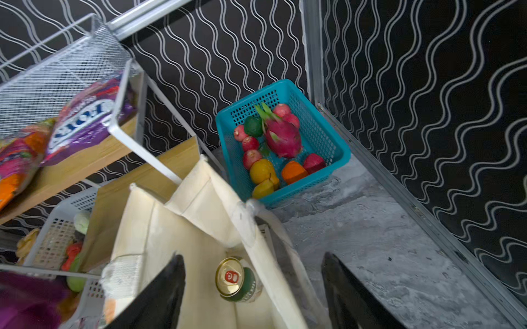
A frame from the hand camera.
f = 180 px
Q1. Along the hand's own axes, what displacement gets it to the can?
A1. 2.2cm to the left, 22.3cm down, 12.3cm forward

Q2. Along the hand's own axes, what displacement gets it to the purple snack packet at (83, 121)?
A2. 21.1cm to the left, 2.4cm up, 16.7cm forward

